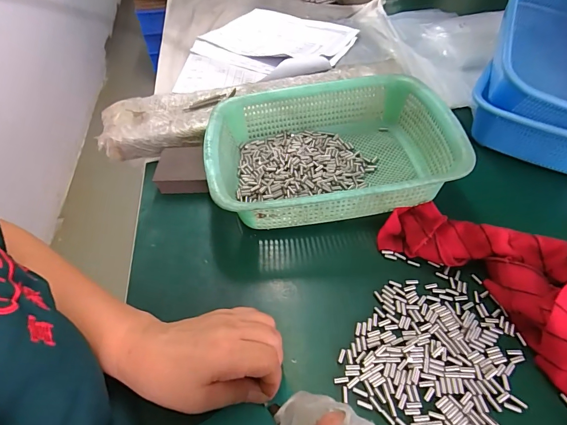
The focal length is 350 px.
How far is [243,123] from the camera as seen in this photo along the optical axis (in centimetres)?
50.9

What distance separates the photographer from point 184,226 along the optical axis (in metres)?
0.439

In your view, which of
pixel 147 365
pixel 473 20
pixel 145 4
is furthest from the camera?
pixel 145 4

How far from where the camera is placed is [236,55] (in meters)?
0.728

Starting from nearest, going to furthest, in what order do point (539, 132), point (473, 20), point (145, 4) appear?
point (539, 132)
point (473, 20)
point (145, 4)

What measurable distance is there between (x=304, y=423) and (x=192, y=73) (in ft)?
2.073

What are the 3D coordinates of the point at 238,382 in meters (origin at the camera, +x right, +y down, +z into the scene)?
(-0.038, 0.142, 0.291)

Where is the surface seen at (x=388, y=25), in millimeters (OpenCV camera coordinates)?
(242, -431, 805)

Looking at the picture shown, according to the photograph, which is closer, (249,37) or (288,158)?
(288,158)

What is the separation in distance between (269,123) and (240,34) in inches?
15.19

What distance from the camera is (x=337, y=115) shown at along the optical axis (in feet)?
1.732

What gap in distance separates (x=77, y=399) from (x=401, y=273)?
0.310 metres

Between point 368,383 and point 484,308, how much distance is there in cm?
14.5

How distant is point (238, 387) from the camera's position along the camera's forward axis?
290mm

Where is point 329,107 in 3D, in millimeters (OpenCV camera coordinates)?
(68, -156, 517)

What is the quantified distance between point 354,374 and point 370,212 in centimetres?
18.1

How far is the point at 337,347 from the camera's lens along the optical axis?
33.3cm

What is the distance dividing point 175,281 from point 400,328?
24.2cm

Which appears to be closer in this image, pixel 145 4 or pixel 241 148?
pixel 241 148

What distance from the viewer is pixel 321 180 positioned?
0.449 metres

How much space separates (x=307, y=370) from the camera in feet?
1.059

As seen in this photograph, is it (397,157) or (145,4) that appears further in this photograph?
(145,4)

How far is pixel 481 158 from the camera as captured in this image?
1.714 ft
